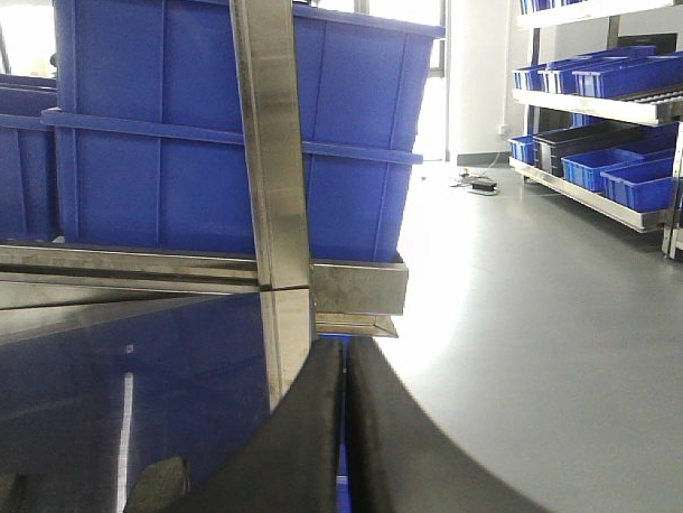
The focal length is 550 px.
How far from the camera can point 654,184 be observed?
3222 millimetres

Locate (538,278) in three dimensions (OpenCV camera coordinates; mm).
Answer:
(1052, 117, 2975)

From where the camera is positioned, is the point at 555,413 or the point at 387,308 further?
the point at 555,413

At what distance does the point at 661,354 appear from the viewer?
2244 millimetres

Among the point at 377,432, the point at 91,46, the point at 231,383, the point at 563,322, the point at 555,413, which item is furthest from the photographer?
the point at 563,322

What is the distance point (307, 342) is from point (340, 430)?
17.80 inches

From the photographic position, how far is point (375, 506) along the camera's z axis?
0.066 m

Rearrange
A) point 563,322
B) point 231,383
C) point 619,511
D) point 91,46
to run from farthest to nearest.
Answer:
point 563,322
point 619,511
point 91,46
point 231,383

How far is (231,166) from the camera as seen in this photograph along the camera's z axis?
27.77 inches

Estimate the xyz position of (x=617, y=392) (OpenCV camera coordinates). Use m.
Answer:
(0.994, 0.490, 2.022)

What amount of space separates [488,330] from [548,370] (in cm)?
36.1

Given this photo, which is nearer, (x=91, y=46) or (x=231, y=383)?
(x=231, y=383)

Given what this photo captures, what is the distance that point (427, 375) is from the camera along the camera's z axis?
217.2 cm

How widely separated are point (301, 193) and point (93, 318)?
265 millimetres

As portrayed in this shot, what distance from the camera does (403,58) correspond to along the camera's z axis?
68.4cm

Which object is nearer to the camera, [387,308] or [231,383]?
[231,383]

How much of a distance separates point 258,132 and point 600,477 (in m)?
1.549

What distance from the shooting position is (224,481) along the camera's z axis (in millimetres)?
68

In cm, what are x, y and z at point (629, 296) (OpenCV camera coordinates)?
(140.7, 19.3, 272.4)

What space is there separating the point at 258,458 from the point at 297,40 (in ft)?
2.121

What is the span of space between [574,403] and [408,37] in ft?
5.530

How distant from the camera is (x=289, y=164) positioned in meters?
0.617

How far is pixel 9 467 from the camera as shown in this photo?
38.1 centimetres
